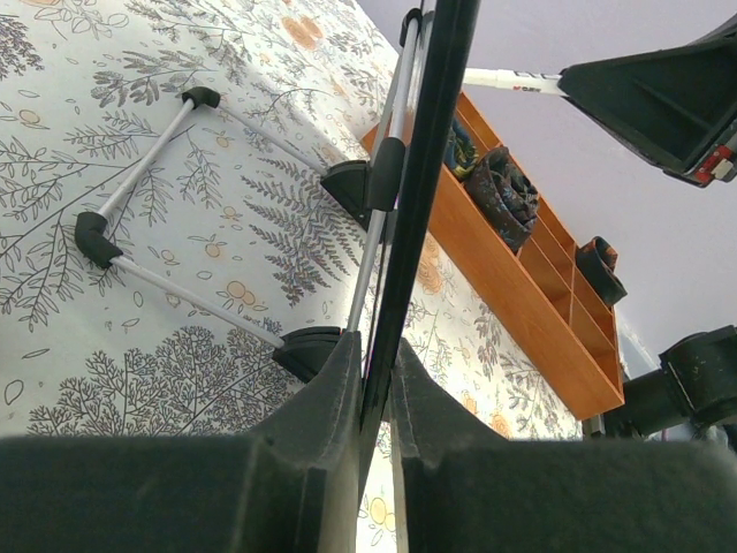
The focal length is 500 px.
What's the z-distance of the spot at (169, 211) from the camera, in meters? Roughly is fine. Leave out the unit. 0.26
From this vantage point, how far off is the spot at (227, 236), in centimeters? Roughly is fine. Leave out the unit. 28
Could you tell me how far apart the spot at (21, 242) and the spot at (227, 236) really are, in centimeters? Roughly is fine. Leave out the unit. 10
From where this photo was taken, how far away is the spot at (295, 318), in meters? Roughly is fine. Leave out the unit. 0.29
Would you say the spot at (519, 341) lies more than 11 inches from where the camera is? yes
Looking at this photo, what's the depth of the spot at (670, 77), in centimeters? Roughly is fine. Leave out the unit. 26
